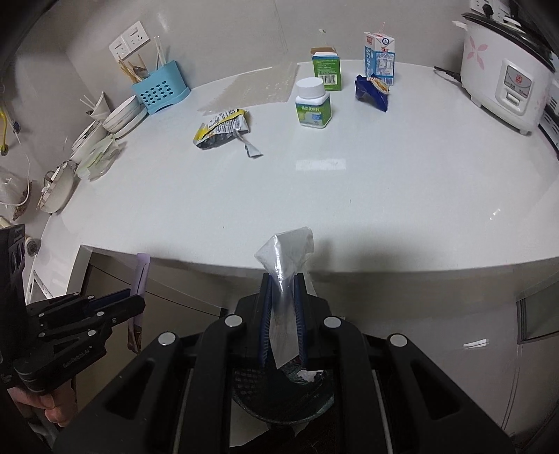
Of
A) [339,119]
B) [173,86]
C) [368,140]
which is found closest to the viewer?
[368,140]

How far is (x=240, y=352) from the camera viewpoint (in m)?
0.07

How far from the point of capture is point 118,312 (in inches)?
5.01

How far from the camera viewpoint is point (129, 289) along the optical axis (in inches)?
6.55

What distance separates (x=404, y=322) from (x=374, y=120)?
889 mm

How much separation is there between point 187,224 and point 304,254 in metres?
0.17

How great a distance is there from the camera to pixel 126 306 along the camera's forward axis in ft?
0.45

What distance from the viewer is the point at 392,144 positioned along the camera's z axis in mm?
240

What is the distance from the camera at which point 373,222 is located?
0.638 ft

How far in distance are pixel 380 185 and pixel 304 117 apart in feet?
0.48

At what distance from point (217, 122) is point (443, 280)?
389mm

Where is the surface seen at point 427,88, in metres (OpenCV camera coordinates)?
(0.296, -0.289, 0.304)

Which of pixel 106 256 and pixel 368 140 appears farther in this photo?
pixel 106 256

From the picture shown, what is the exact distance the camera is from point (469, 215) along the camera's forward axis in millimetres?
170

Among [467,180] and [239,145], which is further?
[239,145]

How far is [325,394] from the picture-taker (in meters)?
0.38

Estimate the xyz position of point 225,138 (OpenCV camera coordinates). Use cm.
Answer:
(-9.2, -14.0, 30.7)

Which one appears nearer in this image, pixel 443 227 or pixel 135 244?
pixel 443 227

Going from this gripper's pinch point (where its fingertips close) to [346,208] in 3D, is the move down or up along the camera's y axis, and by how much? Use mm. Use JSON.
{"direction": "up", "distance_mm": 56}

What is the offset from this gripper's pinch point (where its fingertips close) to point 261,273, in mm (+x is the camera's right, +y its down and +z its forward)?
(-23, 8, 74)

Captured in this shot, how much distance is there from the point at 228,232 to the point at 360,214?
13.7cm

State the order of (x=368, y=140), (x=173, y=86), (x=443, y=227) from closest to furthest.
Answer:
(x=443, y=227) → (x=368, y=140) → (x=173, y=86)

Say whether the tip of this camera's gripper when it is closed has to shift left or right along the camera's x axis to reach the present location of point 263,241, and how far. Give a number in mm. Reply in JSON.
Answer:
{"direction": "left", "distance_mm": 22}

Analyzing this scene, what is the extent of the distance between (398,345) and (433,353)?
3.427ft

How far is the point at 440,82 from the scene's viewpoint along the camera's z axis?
315 millimetres

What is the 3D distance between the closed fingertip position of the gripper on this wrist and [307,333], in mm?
57

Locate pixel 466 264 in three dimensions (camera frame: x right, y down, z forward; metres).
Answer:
(0.174, 0.035, 0.150)
